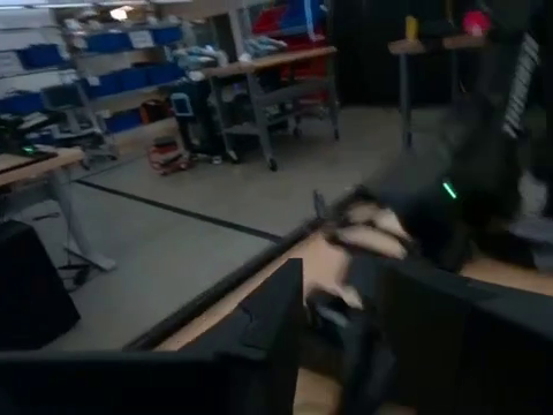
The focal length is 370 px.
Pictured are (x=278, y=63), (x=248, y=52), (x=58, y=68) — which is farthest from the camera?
(x=58, y=68)

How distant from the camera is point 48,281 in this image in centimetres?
183.7

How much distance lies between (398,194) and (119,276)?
2364 millimetres

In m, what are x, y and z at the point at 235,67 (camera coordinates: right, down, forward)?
(-0.371, -1.298, 3.511)

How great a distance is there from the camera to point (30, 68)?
481.1cm

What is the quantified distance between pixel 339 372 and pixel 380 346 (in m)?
0.09

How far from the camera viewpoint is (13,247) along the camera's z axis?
1.72 meters

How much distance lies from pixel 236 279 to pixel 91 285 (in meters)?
2.05

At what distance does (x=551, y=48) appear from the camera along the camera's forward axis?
390mm

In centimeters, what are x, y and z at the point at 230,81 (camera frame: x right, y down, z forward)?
(-46.4, -131.3, 394.5)

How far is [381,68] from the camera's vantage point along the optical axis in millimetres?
4697

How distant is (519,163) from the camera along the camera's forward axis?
33.1cm

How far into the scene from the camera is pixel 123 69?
5403mm

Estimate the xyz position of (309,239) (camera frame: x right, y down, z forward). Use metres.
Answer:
(0.061, 0.057, 0.671)

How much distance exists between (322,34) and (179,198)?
9.829ft

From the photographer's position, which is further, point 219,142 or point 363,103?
point 363,103

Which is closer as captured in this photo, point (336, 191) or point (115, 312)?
point (115, 312)

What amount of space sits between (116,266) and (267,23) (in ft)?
12.35

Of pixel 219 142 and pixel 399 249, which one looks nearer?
pixel 399 249

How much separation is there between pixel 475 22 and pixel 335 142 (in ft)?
5.78

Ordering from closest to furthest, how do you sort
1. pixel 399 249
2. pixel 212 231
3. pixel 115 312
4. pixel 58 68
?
1. pixel 399 249
2. pixel 115 312
3. pixel 212 231
4. pixel 58 68

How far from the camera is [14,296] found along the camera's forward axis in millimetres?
1744

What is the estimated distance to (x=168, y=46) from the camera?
18.457 feet
